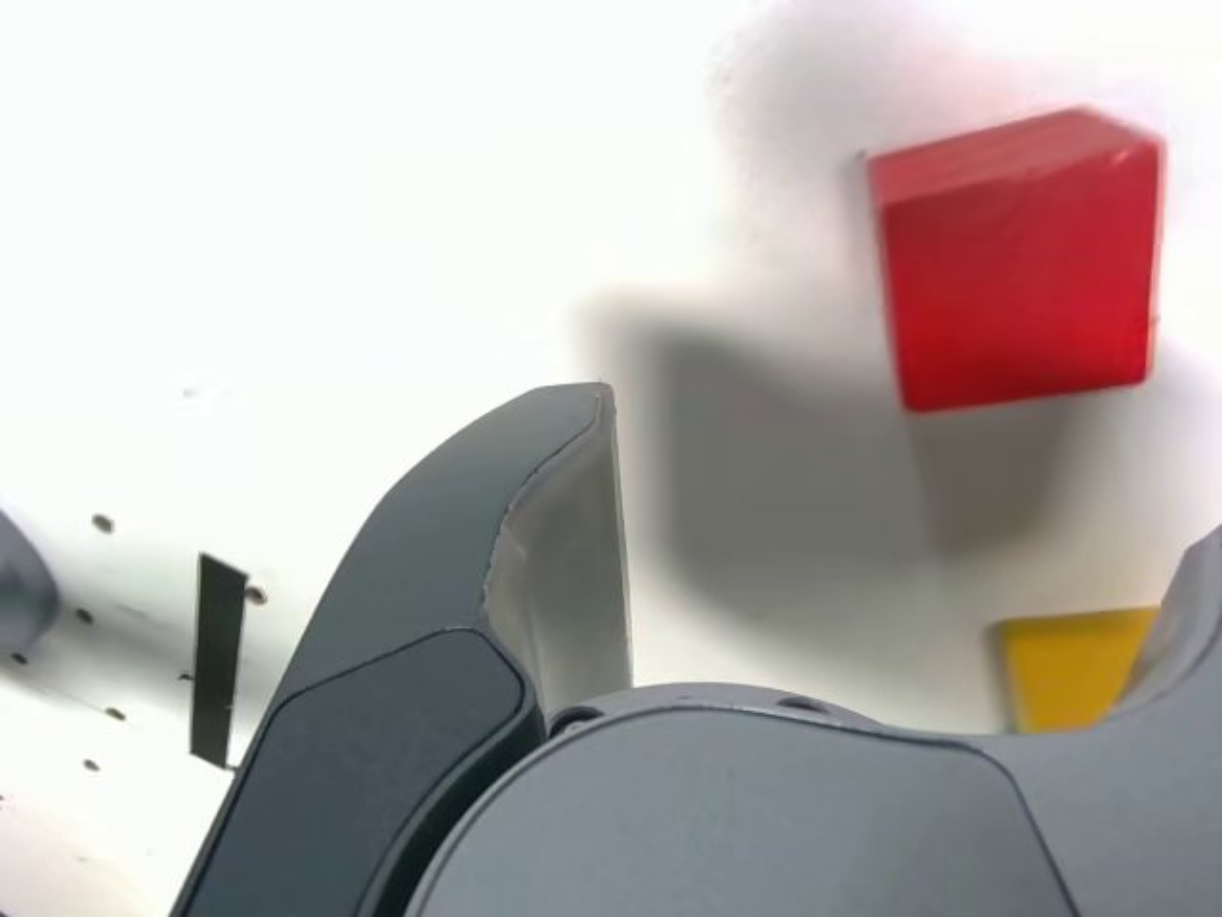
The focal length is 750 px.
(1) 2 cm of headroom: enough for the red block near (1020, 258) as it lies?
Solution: nope
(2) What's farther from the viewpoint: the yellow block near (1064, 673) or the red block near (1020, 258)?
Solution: the yellow block
